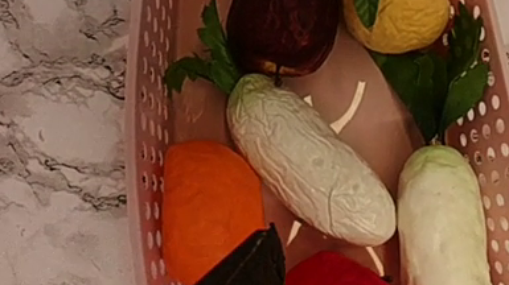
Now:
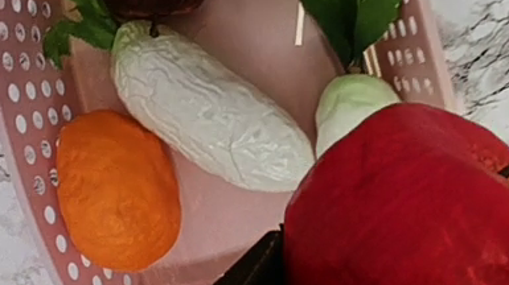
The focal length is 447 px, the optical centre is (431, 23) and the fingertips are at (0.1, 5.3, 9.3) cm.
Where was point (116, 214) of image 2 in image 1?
[224, 227]
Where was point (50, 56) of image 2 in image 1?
[167, 84]
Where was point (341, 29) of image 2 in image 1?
[430, 108]
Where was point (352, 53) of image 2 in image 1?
[436, 129]
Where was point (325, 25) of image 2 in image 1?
[413, 107]
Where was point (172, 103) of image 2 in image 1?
[287, 146]
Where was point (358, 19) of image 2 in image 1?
[449, 98]
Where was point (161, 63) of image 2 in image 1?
[283, 112]
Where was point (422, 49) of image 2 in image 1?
[503, 119]
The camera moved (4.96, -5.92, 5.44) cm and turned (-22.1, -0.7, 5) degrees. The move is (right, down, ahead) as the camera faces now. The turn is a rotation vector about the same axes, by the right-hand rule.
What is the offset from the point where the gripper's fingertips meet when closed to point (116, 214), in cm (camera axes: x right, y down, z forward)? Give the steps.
Same point in image 1: (224, 227)
Lens distortion: too large to triangulate
Estimated depth ≈ 15.4 cm
Right of the camera ≈ -14.2 cm
Down from the camera ≈ 8.6 cm
Offset = (right, down, depth) - fingertips = (-14.2, 8.6, 15.4) - (0.1, 5.3, 9.3) = (-14.3, 3.3, 6.1) cm
Between the fingers? no
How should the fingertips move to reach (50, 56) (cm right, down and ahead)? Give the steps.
Same point in image 1: (167, 84)
Lens distortion: significant, but it mostly cancels in the depth
Without the rotation = (167, 84) rotated by (22.1, 0.7, -5) degrees = (170, -68)
Shift in y = -68 - 56 = -124 px
Pixels from centre = -68 - 23 = -91 px
Depth = (focal length × move down - pixels from centre × move ahead) / shift = (447 × (-5.92) - (-91) × 5.44) / (-124) = (-2646.24 - (-495.04)) / (-124) = -2151.2 / (-124) = 17.3 cm
Right of the camera ≈ -19.7 cm
Down from the camera ≈ 1.7 cm
Offset = (right, down, depth) - fingertips = (-19.7, 1.7, 17.3) - (0.1, 5.3, 9.3) = (-19.8, -3.6, 8.0) cm
Between the fingers? no
